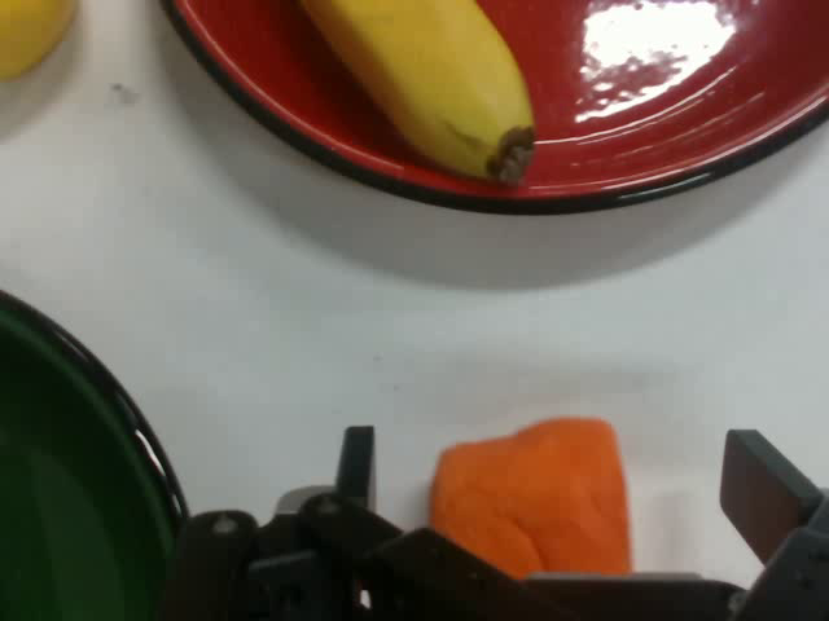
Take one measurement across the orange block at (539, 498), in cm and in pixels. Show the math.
Actual size: about 4.9 cm
Edges: (431, 501), (626, 496)
Size in pixels = sqrt((626 - 431)^2 + (501 - 496)^2) = 195 px
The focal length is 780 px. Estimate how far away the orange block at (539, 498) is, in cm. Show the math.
Depth = focal length * actual size / size in pixels = 780 * 4.9 / 195 = 19.6 cm
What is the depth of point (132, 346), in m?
0.250
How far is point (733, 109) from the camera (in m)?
0.231
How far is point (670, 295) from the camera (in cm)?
23.9
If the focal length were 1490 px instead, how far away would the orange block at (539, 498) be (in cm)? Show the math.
Depth = focal length * actual size / size in pixels = 1490 * 4.9 / 195 = 37.4 cm
